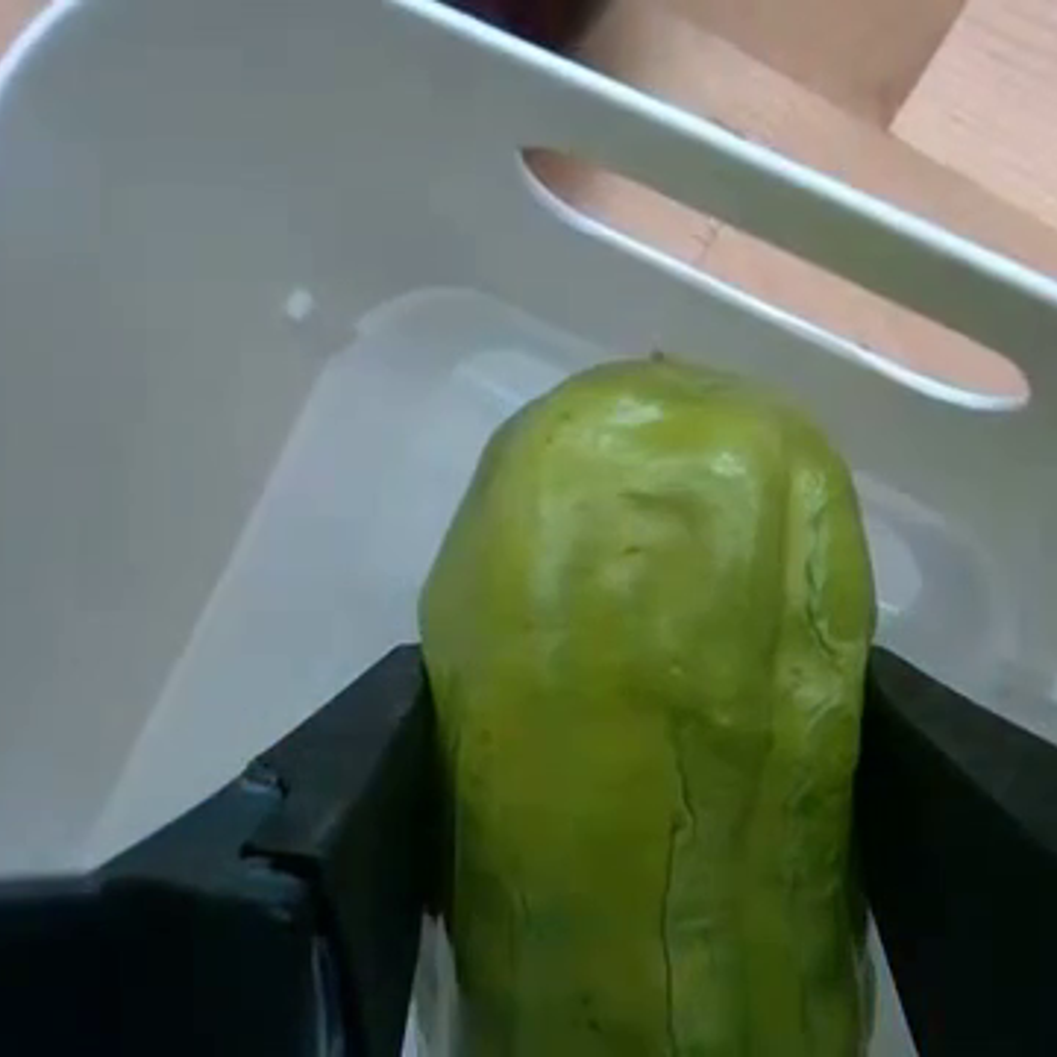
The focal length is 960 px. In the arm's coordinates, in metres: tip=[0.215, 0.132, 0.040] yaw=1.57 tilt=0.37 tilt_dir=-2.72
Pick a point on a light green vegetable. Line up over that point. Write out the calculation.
Light green vegetable: at (653, 706)
Where the gripper would land: (662, 693)
Offset right in the picture ≈ 0.001 m
Offset up in the picture ≈ 0.005 m
Picture right, in the arm's axes = (cos(yaw), sin(yaw)) = (cos(1.57), sin(1.57)) = (0.001, 1.000)
Picture up, in the arm's axes = (-sin(yaw), cos(yaw)) = (-1.000, 0.001)
Move = offset right × picture right + offset up × picture up = 0.001 × (0.001, 1.000) + 0.005 × (-1.000, 0.001) = (-0.005, 0.001) m
Target = tip + move = (0.215, 0.132) + (-0.005, 0.001) = (0.210, 0.133) m
Length of the move = √((-0.005)² + 0.001²) = 0.005 m
Lined up to begin with (within 0.02 m)? 0.005 < 0.02, so yes
